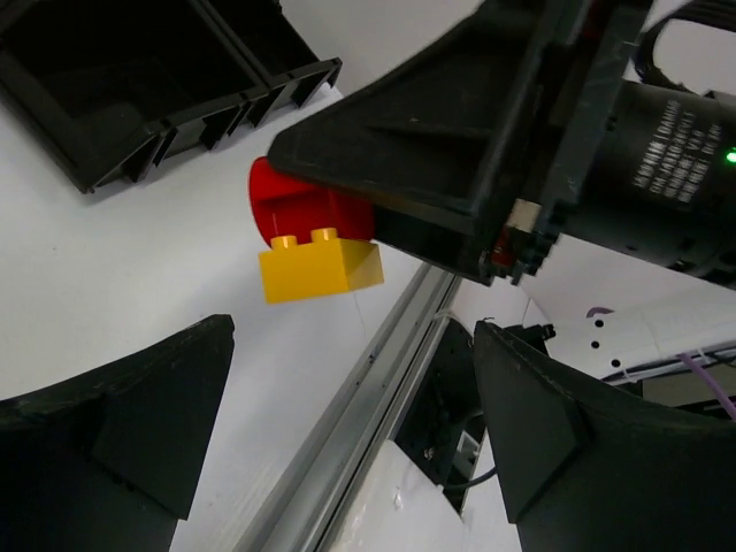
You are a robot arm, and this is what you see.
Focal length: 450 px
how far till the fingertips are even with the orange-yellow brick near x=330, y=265 19 millimeters.
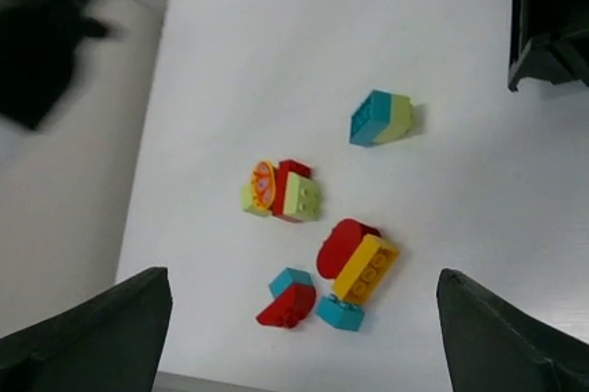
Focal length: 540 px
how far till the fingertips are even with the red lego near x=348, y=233 225 millimeters.
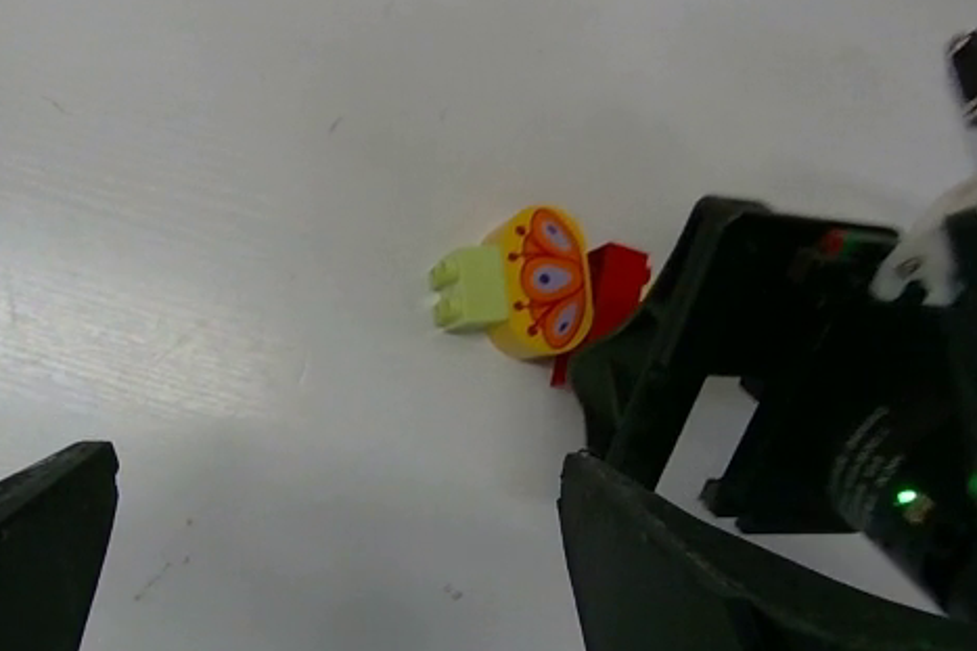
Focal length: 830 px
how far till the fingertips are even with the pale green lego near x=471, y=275 166 millimeters.
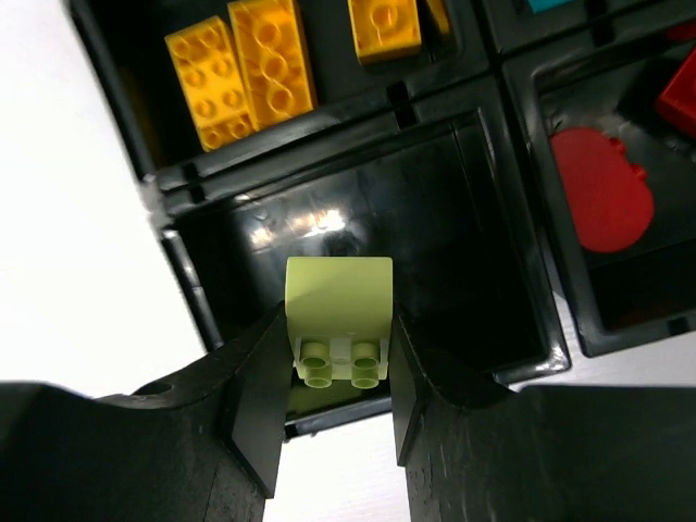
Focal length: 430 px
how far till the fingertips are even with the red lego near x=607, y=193 66 millimeters.
